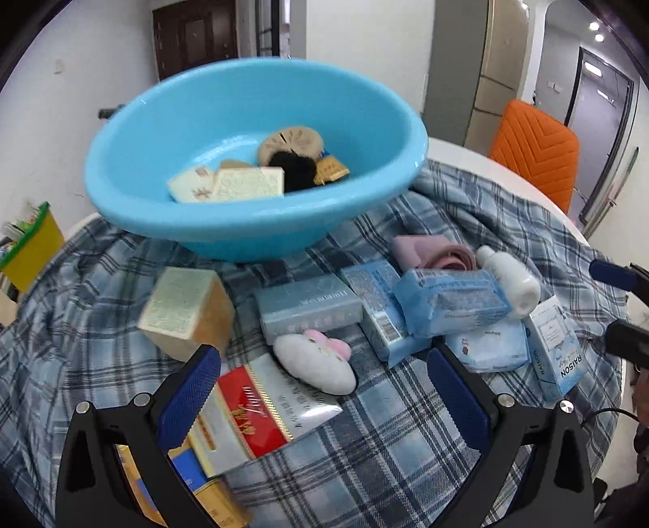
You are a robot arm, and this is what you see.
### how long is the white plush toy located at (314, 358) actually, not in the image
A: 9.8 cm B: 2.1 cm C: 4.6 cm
C

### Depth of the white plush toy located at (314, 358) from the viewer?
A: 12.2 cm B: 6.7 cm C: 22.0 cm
A

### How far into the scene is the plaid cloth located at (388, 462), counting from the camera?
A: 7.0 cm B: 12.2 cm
B

